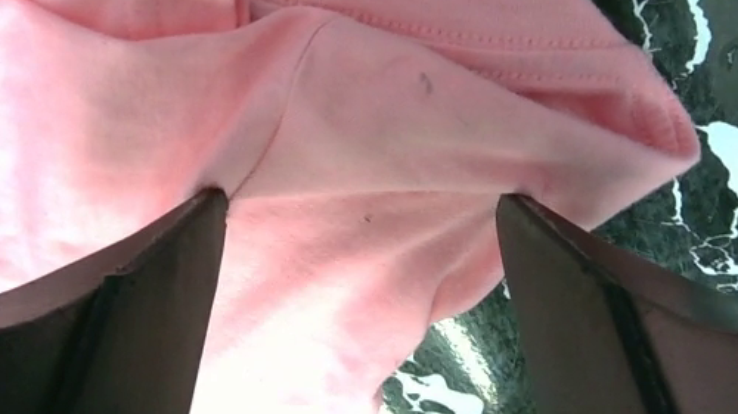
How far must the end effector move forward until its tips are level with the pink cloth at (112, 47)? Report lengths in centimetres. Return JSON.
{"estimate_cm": 1.2}
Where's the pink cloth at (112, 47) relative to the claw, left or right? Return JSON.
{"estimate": "left"}
